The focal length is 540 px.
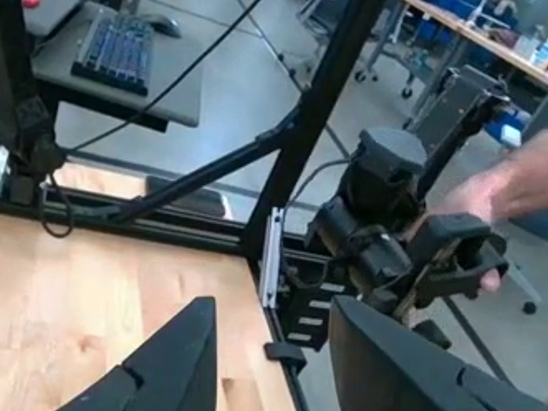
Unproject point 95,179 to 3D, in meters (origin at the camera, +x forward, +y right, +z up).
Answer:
(0.866, -0.297, 0.043)

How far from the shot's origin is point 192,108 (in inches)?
44.34

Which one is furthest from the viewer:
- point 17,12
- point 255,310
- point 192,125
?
point 192,125

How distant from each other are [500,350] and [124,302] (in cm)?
242.4

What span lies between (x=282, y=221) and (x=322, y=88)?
0.21 m

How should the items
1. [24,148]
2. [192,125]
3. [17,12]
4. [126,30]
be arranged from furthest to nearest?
[126,30] > [192,125] > [24,148] > [17,12]

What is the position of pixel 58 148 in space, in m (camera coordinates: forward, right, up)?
(0.718, -0.299, 0.079)

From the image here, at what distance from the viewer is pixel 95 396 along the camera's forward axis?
63mm

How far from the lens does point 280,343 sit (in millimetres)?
728

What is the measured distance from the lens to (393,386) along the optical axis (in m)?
0.08

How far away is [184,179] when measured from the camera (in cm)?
79.9

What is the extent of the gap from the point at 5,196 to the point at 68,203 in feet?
0.28

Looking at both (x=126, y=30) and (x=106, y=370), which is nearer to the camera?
(x=106, y=370)

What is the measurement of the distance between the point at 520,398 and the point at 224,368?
24.54 inches

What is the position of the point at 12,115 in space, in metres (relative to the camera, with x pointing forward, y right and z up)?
(0.643, -0.327, 0.113)

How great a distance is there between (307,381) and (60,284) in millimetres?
353

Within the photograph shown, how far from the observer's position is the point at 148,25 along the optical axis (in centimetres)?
144.5

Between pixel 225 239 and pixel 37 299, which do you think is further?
pixel 225 239

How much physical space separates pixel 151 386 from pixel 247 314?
0.71 m

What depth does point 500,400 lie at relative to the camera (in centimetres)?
6.7

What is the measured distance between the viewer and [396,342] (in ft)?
0.28

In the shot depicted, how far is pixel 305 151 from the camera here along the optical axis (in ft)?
2.59
